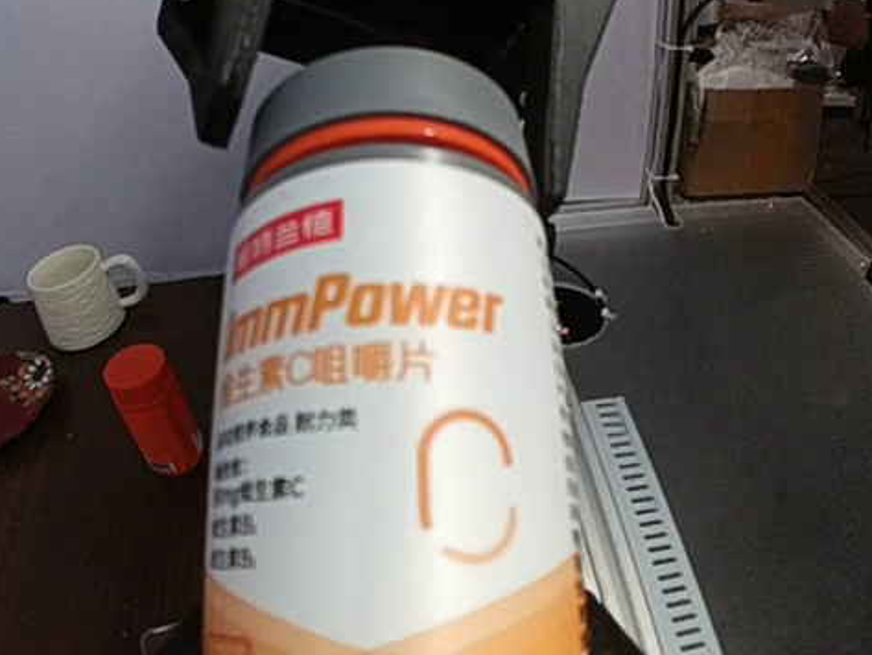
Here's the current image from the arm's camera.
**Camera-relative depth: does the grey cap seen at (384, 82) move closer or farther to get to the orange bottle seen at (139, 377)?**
farther

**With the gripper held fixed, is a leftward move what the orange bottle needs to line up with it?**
no

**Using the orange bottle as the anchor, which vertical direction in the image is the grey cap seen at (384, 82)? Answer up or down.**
up

